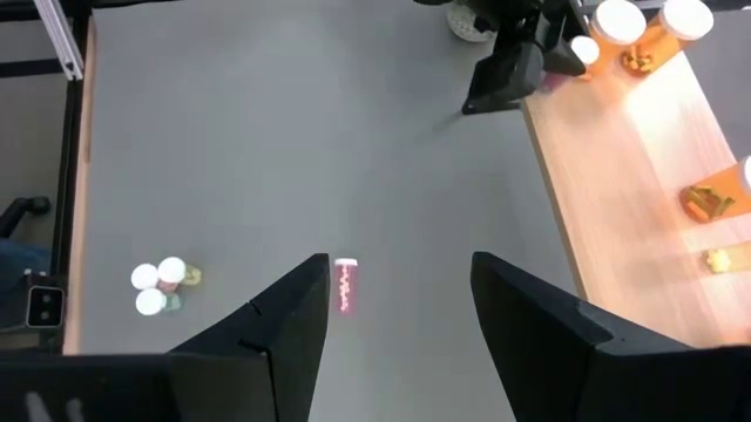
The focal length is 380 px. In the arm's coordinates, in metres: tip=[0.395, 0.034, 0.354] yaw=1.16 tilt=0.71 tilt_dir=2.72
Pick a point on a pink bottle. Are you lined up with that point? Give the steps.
Pink bottle: at (346, 287)
Going straight down, the gripper lands at: (379, 330)
Error right in the image ≈ -0.039 m
Error up in the image ≈ 0.049 m
Image right, in the arm's axes = (cos(yaw), sin(yaw)) = (cos(1.16), sin(1.16)) = (0.399, 0.917)
Image up, in the arm's axes = (-sin(yaw), cos(yaw)) = (-0.917, 0.399)
Move = error right · image right + error up · image up = -0.039 · (0.399, 0.917) + 0.049 · (-0.917, 0.399) = (-0.060, -0.016) m
Target = tip + move = (0.395, 0.034) + (-0.060, -0.016) = (0.335, 0.018) m
Length of the move = √((-0.060)² + (-0.016)²) = 0.062 m
Lined up (within 0.02 m)? 0.062 ≥ 0.02, so no
